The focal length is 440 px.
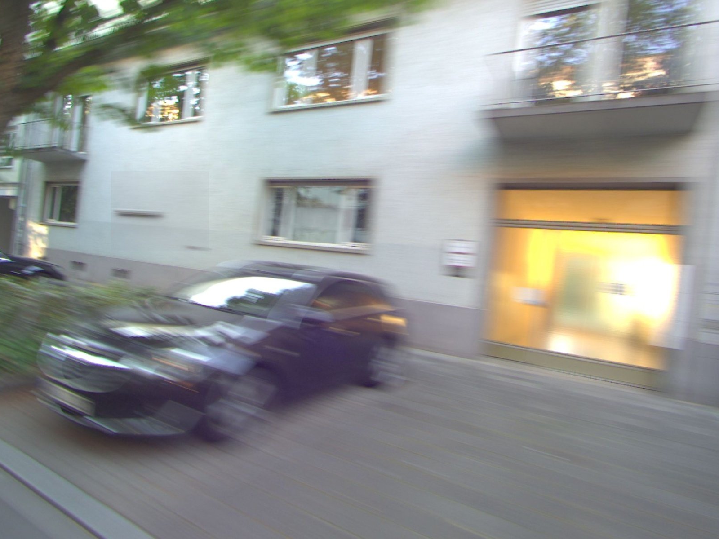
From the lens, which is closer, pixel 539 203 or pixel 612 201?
pixel 612 201

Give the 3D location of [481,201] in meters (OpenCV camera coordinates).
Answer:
(2.20, -1.18, 8.15)

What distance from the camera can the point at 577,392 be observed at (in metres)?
6.40

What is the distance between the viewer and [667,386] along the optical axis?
22.1 feet

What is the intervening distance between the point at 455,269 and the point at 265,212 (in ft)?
16.2

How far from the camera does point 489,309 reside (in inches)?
327

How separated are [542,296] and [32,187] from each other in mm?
17820

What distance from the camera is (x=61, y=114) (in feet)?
19.1

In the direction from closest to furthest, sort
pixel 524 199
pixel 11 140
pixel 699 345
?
pixel 11 140
pixel 699 345
pixel 524 199

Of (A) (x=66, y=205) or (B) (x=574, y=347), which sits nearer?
(B) (x=574, y=347)

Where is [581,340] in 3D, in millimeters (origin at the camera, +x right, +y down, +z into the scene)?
(3670, 1136, 7496)

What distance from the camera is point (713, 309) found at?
21.5 ft

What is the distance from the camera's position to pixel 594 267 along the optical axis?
7548 millimetres

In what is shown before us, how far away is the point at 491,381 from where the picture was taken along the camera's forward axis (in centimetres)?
648

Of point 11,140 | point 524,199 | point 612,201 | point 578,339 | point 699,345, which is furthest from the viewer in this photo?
point 524,199

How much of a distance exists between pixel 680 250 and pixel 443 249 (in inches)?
142

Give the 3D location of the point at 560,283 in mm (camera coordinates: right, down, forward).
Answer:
(3410, 239, 7706)

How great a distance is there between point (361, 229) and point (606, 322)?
30.5 feet

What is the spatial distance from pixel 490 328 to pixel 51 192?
16181 mm

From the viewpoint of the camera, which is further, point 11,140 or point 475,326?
point 475,326

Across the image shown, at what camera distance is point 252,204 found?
10.8m

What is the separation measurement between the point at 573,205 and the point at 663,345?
489 cm

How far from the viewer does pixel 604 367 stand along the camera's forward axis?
737cm
